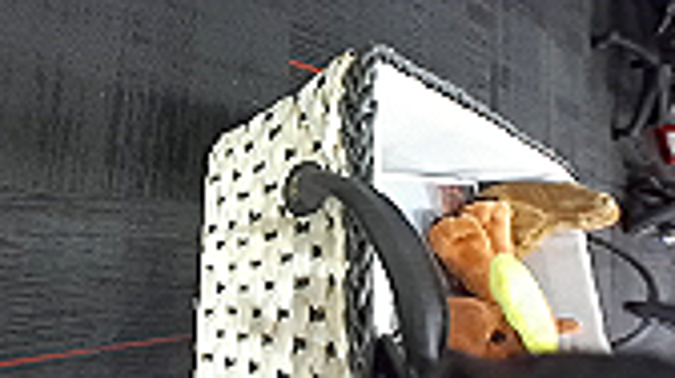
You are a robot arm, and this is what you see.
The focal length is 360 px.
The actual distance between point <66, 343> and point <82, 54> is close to 35 centimetres.
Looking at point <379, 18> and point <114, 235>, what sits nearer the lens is point <114, 235>.
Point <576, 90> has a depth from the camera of 134 centimetres.
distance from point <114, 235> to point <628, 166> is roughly 207 centimetres
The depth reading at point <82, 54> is 45 centimetres.
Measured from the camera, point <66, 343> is 43 centimetres away.
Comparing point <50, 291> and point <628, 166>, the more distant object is point <628, 166>.
